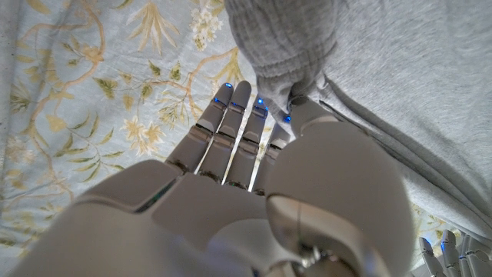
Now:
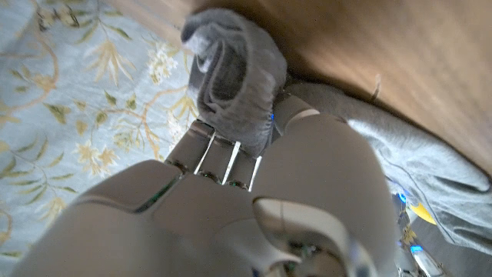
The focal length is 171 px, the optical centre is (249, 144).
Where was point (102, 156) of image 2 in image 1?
[148, 133]
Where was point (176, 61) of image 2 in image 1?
[221, 21]
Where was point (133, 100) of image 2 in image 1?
[177, 69]
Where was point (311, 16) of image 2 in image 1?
out of view
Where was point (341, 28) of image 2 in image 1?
out of view
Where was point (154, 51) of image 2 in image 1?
[198, 11]
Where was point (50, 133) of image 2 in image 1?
[100, 109]
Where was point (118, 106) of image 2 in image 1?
[162, 77]
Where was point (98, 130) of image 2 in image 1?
[143, 104]
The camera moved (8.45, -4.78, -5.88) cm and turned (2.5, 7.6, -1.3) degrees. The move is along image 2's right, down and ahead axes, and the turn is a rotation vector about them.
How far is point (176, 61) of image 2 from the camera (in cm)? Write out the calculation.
In image 1: (221, 21)
Lens distortion: small, but non-square pixels can throw off triangulation
Estimated depth ≈ 47.0 cm
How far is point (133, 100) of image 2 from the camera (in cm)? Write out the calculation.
In image 1: (177, 69)
Lens distortion: small, but non-square pixels can throw off triangulation
Estimated depth ≈ 47.0 cm
